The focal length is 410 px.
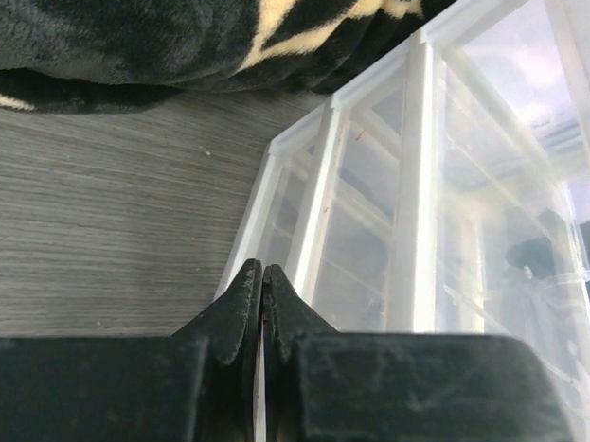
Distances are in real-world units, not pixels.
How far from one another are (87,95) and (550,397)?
24.3cm

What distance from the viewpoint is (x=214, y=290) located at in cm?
24.5

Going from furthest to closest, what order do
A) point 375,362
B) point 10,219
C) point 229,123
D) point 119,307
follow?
point 229,123 > point 119,307 > point 10,219 > point 375,362

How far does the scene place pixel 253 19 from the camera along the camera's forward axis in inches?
7.15

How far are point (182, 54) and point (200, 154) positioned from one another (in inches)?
3.89

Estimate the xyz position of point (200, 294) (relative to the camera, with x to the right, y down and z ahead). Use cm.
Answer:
(-5.6, 4.4, 23.8)

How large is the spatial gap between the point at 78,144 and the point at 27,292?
0.085 m

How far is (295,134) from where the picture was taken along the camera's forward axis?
287 millimetres

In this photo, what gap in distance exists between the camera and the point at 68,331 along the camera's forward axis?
185mm

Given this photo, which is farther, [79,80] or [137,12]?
[79,80]

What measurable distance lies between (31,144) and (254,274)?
154mm

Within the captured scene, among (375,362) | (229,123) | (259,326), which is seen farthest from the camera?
(229,123)

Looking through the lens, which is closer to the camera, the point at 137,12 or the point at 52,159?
the point at 137,12

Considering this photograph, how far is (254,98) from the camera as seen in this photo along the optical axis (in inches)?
12.90

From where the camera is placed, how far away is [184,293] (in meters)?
0.231

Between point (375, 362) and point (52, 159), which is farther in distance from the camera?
point (52, 159)

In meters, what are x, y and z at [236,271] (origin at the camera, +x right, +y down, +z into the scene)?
(-0.036, 0.030, 0.245)

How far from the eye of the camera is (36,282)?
0.182m

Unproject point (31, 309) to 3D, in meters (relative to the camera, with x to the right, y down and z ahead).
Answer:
(-0.120, 0.041, 0.177)

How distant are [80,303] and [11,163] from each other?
77mm

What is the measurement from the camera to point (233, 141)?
29.6 cm

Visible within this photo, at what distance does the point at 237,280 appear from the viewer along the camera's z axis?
0.121 metres

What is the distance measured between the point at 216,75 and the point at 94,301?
0.133m
